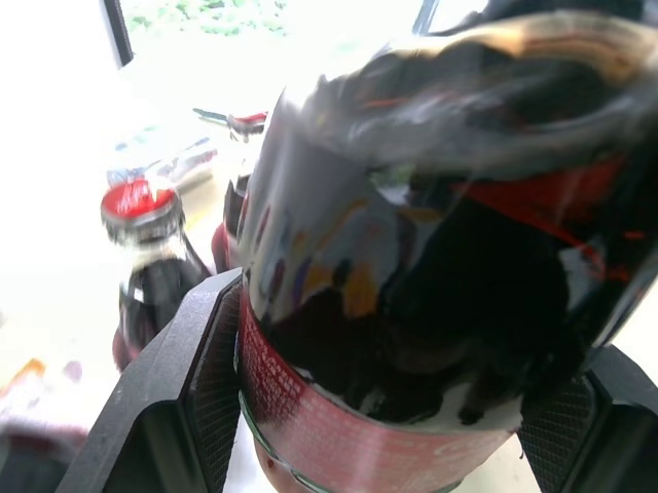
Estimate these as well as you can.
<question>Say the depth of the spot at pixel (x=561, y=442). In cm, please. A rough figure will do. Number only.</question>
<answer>7</answer>
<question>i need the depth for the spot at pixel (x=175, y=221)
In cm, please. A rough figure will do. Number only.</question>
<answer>16</answer>
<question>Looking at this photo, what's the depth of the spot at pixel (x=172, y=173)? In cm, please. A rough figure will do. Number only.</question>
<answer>41</answer>
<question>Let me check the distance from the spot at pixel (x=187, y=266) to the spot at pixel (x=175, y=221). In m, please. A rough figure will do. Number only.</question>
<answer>0.02</answer>
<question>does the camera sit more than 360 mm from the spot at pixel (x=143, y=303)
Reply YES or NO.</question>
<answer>NO</answer>
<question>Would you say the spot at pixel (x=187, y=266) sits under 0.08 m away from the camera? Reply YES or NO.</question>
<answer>NO</answer>
